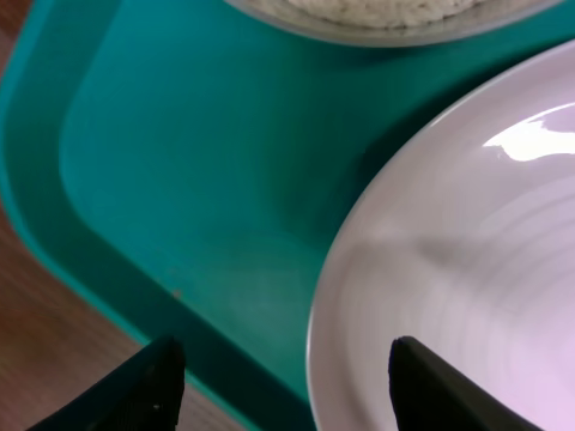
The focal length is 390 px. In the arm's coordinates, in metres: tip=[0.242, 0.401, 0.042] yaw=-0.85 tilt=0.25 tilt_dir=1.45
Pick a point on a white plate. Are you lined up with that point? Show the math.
White plate: pixel (500, 258)
Where the gripper would land: (307, 281)
Gap right in the picture ~ 0.061 m
Gap up in the picture ~ 0.015 m
Picture right, in the arm's axes = (cos(yaw), sin(yaw)) = (cos(-0.85), sin(-0.85)) = (0.660, -0.751)
Picture up, in the arm's axes = (-sin(yaw), cos(yaw)) = (0.751, 0.660)
Move = gap right * picture right + gap up * picture up = 0.061 * (0.660, -0.751) + 0.015 * (0.751, 0.660) = (0.052, -0.036) m
Target = tip + move = (0.242, 0.401) + (0.052, -0.036) = (0.294, 0.365) m
Length of the move = sqrt(0.052**2 + (-0.036)**2) = 0.063 m
Lined up (within 0.02 m)? 0.063 >= 0.02, so no
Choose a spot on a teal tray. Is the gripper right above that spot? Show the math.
Teal tray: pixel (199, 131)
Where the gripper would land: (307, 281)
Gap right in the picture ~ -0.039 m
Gap up in the picture ~ 0.053 m
Picture right, in the arm's axes = (cos(yaw), sin(yaw)) = (cos(-0.85), sin(-0.85)) = (0.660, -0.751)
Picture up, in the arm's axes = (-sin(yaw), cos(yaw)) = (0.751, 0.660)
Move = gap right * picture right + gap up * picture up = -0.039 * (0.660, -0.751) + 0.053 * (0.751, 0.660) = (0.014, 0.064) m
Target = tip + move = (0.242, 0.401) + (0.014, 0.064) = (0.256, 0.465) m
Length of the move = sqrt(0.014**2 + 0.064**2) = 0.066 m
Lined up (within 0.02 m)? 0.066 >= 0.02, so no
